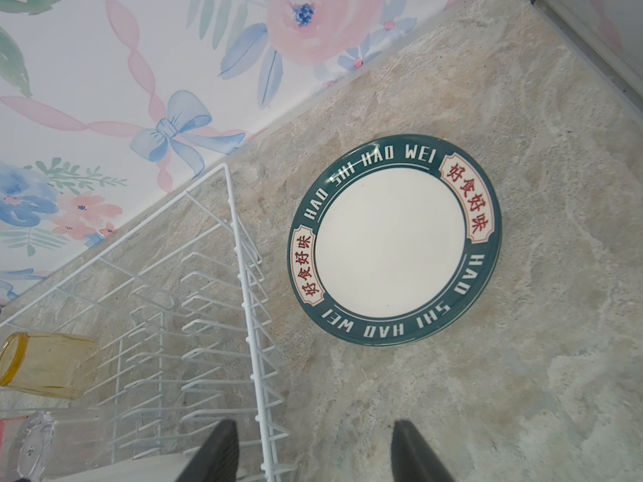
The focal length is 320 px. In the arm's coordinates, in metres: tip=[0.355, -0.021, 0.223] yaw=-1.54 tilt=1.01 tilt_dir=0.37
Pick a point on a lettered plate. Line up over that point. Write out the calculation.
Lettered plate: pixel (398, 229)
Where the gripper would land: (433, 428)
Gap right in the image: about -0.004 m
Gap up in the image: about 0.164 m
Image right, in the arm's axes = (cos(yaw), sin(yaw)) = (cos(-1.54), sin(-1.54)) = (0.031, -1.000)
Image up, in the arm's axes = (-sin(yaw), cos(yaw)) = (1.000, 0.031)
Move = gap right * image right + gap up * image up = -0.004 * (0.031, -1.000) + 0.164 * (1.000, 0.031) = (0.164, 0.009) m
Goal = tip + move = (0.355, -0.021) + (0.164, 0.009) = (0.519, -0.012) m
Distance to move = sqrt(0.164^2 + 0.009^2) = 0.164 m
Lined up before the move (within 0.02 m)? 0.164 >= 0.02, so no
